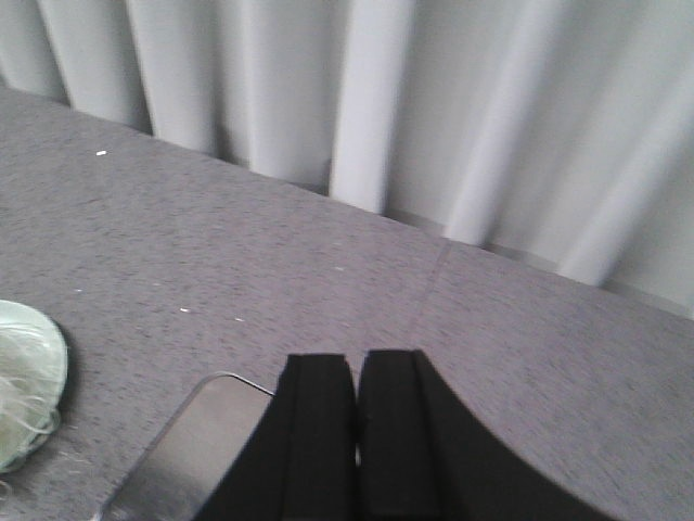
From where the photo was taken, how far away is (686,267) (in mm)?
559

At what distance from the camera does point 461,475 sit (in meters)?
0.07

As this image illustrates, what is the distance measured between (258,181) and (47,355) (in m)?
0.31

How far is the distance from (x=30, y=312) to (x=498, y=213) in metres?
0.48

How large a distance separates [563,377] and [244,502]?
0.50m

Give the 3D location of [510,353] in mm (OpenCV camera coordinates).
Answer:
(163, 103, 525)

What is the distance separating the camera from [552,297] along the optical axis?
1.898 feet

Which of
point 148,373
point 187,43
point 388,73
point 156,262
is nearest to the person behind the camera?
point 148,373

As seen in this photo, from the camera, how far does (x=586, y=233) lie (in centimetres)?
55.1

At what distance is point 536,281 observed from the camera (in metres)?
0.59

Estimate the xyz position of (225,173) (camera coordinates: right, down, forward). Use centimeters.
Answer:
(-14.7, -9.3, 66.5)

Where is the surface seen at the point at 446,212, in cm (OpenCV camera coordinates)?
(12.0, -4.2, 62.6)

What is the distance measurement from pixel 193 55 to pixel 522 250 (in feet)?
1.45

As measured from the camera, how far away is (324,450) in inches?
3.09

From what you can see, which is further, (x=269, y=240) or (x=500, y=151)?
(x=269, y=240)

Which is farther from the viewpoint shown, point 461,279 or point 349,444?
point 461,279

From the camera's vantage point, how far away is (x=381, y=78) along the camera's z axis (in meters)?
0.52

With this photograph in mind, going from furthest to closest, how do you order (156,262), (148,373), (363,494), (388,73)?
(156,262), (388,73), (148,373), (363,494)

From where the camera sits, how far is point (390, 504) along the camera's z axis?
7.1 cm

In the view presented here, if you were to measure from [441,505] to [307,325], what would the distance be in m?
0.46

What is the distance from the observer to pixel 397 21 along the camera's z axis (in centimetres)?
47.4

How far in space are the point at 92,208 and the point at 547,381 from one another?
1.664 feet

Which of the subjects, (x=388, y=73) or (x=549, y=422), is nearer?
(x=549, y=422)
